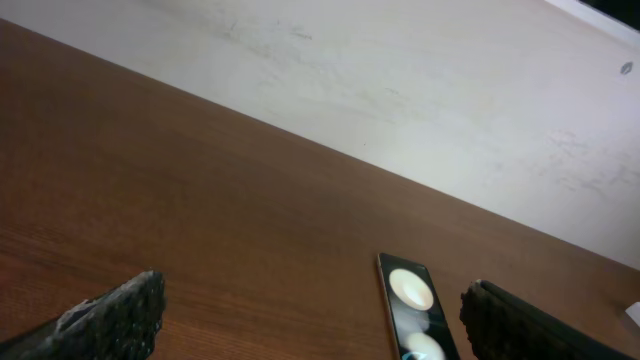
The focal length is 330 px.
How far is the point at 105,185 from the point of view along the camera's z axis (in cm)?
33.3

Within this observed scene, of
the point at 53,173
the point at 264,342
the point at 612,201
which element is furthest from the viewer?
the point at 612,201

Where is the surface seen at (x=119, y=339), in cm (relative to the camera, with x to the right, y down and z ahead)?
(-4.8, 3.8, 7.6)

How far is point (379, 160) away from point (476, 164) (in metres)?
0.19

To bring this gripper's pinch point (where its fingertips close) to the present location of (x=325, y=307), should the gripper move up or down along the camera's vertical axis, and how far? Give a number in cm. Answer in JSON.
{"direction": "down", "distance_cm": 9.0}

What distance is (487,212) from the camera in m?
0.69

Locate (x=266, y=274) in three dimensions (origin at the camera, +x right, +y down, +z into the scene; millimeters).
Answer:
(-54, 93, 321)

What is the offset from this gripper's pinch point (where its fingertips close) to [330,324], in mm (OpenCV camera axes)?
(10, 100, 206)

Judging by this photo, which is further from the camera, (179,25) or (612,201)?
(612,201)

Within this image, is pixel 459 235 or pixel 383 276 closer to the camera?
pixel 383 276

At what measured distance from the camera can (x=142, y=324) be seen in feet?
0.28

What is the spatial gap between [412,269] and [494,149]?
14.16 inches

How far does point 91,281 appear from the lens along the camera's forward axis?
24.8 centimetres

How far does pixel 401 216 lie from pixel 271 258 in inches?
10.33

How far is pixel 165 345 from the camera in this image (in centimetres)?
23.1

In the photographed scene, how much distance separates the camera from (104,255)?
26.9 centimetres

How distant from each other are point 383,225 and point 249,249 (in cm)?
22.1

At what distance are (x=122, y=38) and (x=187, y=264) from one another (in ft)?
1.56

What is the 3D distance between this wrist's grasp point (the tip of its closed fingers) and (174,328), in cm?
19.9

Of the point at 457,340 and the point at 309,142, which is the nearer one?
the point at 457,340

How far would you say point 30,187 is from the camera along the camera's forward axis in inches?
11.65

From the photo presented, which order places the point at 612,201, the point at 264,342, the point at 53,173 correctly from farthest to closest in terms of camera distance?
1. the point at 612,201
2. the point at 53,173
3. the point at 264,342

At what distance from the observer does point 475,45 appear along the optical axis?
0.54 meters

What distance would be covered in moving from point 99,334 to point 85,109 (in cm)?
46.7

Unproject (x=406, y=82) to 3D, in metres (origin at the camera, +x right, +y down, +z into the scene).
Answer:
(0.152, -0.175, 0.576)

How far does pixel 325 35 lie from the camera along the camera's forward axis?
1.787 ft

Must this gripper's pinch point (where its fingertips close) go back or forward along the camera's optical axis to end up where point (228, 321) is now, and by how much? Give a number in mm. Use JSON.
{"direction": "forward", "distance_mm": 170}
